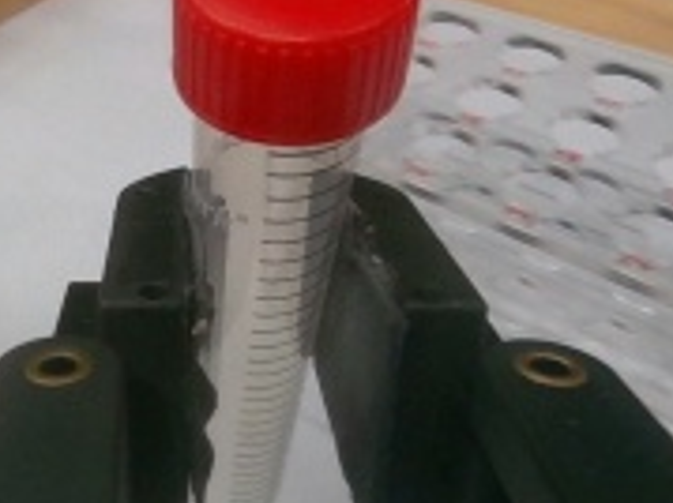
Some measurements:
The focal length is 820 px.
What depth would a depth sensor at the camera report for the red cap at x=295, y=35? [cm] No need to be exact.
5 cm
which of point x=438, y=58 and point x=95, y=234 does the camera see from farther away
point x=95, y=234
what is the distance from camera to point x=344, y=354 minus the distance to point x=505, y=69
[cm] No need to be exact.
-14 cm
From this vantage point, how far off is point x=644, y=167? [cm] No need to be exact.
20 cm
